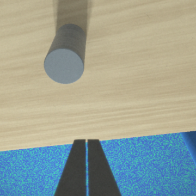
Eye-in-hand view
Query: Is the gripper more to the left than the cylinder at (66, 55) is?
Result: no
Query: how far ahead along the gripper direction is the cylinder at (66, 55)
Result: 4.0 in
